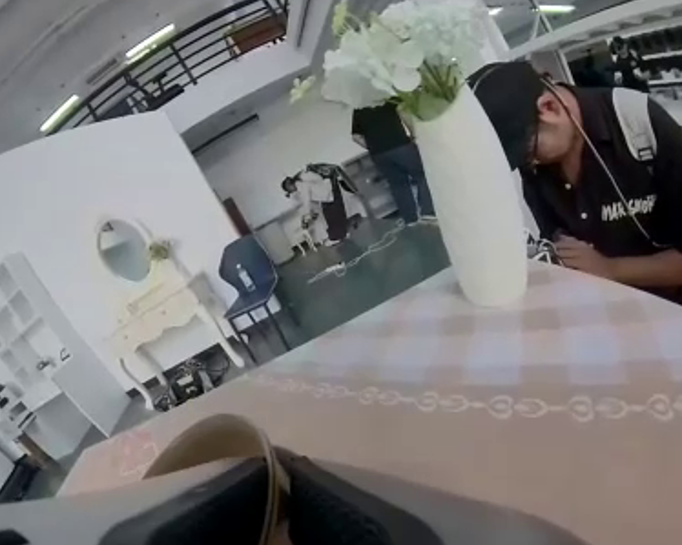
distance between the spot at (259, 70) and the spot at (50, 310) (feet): 11.8
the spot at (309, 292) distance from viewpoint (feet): 9.1
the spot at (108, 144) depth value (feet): 5.5
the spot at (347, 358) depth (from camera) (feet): 0.9
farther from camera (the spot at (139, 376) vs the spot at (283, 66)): spot at (283, 66)
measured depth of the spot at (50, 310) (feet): 5.4
